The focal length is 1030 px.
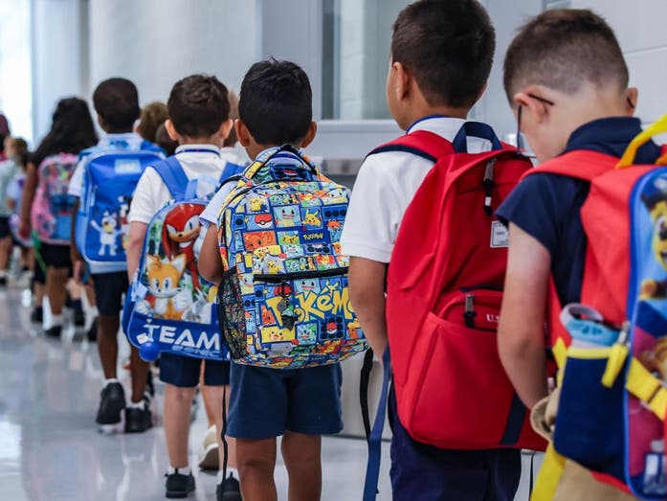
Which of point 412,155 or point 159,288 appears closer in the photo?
point 412,155

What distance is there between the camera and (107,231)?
160 inches

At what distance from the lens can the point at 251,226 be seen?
230 cm

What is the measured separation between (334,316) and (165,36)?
19.0 feet

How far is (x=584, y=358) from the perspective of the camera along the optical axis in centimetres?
124

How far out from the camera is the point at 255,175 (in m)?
2.36

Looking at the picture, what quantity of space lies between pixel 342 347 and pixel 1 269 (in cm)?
744

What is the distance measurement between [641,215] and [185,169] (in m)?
2.28

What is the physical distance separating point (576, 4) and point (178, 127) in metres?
1.46

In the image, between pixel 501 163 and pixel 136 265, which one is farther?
pixel 136 265

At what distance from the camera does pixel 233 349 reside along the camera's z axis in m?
2.40

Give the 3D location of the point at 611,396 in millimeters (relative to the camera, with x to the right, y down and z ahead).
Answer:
(332, 173, 1237)

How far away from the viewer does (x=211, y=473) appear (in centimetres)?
366

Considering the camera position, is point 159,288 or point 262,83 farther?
point 159,288

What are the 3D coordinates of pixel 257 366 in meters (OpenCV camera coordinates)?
(-0.18, 0.27, 2.43)

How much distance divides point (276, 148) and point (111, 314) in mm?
2092

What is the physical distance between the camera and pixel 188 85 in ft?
10.9

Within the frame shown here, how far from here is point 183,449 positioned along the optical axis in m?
3.35

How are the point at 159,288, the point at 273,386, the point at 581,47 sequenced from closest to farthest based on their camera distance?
1. the point at 581,47
2. the point at 273,386
3. the point at 159,288

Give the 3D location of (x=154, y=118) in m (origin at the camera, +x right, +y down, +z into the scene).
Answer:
(-0.83, -0.61, 4.78)

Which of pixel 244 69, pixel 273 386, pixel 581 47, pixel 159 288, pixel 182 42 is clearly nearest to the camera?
pixel 581 47

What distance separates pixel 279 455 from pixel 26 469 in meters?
0.93

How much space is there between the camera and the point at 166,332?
316 centimetres
